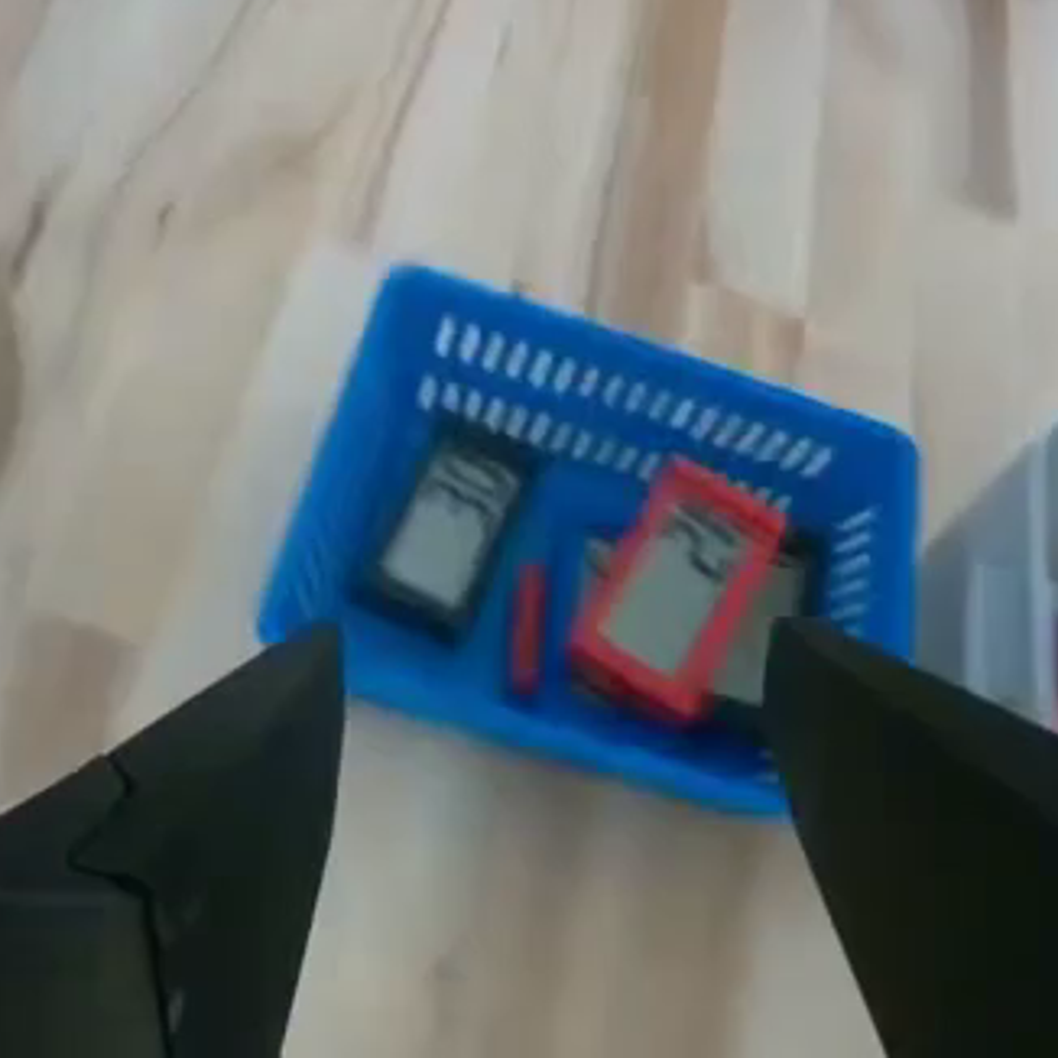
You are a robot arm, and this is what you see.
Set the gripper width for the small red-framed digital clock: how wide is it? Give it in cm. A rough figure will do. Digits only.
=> 3
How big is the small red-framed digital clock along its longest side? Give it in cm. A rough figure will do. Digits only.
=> 6
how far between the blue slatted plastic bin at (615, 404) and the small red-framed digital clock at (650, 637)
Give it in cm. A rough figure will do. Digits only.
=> 7
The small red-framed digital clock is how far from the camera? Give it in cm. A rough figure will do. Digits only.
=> 26
